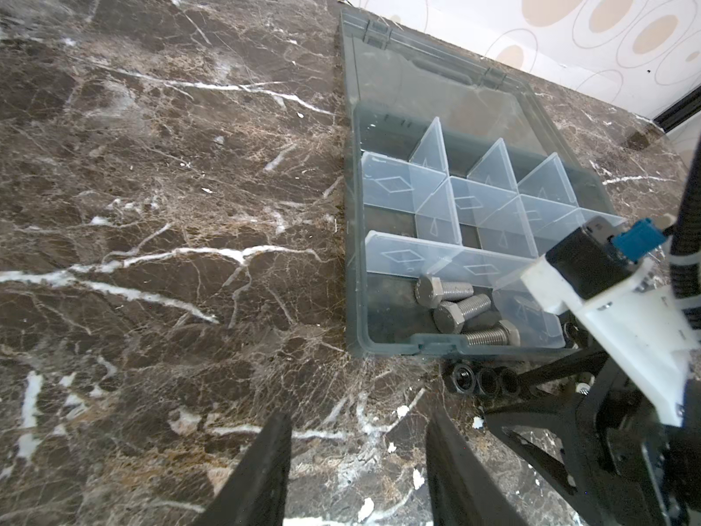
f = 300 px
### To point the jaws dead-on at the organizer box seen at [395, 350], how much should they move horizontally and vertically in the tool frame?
You'd move 0.024 m right and 0.036 m down.

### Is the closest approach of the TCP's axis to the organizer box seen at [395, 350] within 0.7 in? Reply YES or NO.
NO

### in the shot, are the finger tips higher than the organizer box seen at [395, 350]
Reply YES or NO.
NO.

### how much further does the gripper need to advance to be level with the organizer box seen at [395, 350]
The organizer box seen at [395, 350]: 0.075 m.

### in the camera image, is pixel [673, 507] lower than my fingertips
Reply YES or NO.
YES.

